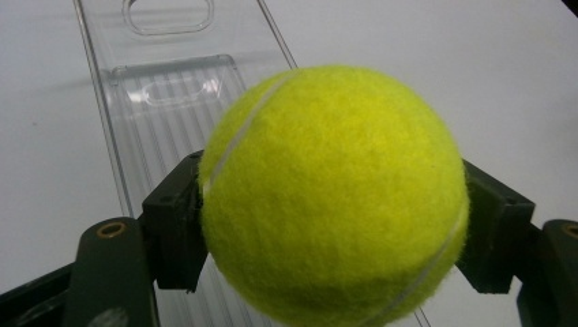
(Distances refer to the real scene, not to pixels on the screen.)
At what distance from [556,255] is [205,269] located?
0.549 feet

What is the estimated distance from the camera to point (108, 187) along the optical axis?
0.187m

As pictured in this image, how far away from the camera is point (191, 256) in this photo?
7.7 cm

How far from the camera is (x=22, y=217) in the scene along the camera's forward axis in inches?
6.65

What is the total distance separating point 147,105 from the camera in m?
0.216

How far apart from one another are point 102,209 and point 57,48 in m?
0.132

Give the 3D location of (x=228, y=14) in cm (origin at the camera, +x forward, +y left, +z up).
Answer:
(27.6, 5.6, 14.0)

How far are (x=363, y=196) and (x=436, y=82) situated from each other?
1.009 feet

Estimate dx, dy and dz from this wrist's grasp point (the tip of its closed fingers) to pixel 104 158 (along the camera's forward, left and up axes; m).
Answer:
(0.081, 0.132, 0.009)

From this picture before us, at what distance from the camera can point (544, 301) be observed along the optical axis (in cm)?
6.4

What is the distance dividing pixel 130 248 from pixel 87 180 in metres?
0.154

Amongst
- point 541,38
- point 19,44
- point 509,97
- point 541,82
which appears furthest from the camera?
point 541,38

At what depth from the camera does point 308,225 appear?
58 mm

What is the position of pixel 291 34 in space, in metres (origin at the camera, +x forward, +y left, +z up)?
(0.286, -0.003, 0.124)

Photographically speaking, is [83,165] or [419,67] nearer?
[83,165]

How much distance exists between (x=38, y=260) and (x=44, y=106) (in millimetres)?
102

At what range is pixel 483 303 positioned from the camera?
21.9 centimetres

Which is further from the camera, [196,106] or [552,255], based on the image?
[196,106]

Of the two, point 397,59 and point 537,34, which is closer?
point 397,59

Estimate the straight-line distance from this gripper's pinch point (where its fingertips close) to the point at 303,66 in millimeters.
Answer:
186

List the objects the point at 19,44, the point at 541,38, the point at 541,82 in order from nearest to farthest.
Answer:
1. the point at 19,44
2. the point at 541,82
3. the point at 541,38

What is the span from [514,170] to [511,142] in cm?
3.5

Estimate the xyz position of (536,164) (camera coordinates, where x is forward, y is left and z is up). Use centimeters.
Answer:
(30.2, -25.7, -0.1)

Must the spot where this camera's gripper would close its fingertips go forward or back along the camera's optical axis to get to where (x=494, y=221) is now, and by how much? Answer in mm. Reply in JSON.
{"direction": "back", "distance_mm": 40}

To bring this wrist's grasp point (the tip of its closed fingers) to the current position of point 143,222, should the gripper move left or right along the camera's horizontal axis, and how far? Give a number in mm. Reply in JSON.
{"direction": "left", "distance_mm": 46}

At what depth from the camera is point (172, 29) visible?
0.824 ft

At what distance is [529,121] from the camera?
0.328 meters
